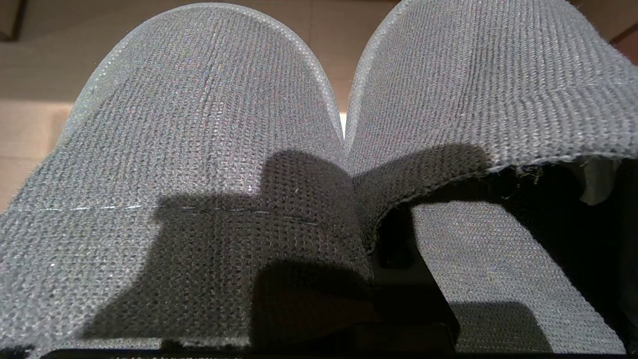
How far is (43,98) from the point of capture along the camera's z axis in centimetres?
65.0

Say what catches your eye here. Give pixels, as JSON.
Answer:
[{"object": "slippers", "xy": [209, 150]}]

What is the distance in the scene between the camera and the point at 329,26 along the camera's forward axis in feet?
2.190

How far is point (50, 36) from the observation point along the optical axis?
67.2 centimetres

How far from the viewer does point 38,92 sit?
652 millimetres

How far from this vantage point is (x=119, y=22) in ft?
2.214

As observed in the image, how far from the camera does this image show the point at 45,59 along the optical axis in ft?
2.178
